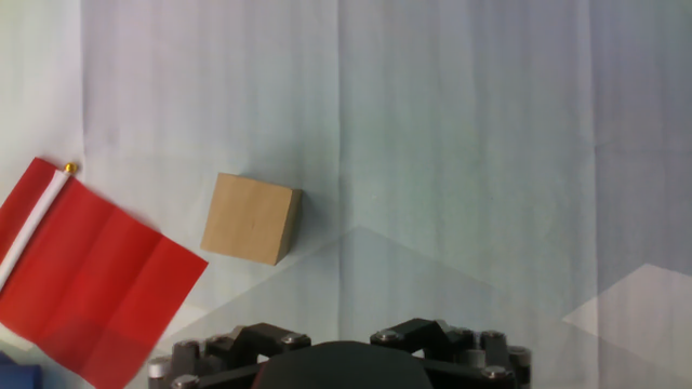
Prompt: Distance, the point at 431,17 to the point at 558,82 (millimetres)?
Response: 124 mm

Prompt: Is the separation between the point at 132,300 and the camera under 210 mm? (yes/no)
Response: no

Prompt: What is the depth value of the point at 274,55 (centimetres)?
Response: 42.4 cm

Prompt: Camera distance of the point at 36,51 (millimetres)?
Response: 418 mm

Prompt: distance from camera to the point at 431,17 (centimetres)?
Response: 42.7 cm

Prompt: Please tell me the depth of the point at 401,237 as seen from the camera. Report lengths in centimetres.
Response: 42.7 cm

